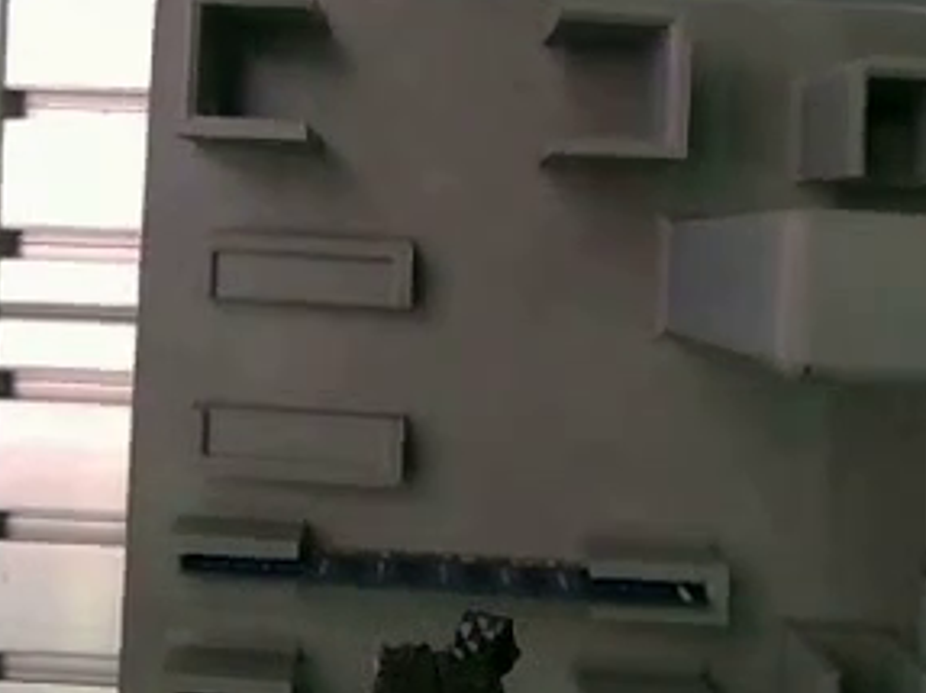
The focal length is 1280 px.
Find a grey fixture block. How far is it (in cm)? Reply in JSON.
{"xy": [814, 294], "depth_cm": 21.1}
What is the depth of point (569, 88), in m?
0.350
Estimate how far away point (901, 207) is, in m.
0.349
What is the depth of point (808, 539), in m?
0.347
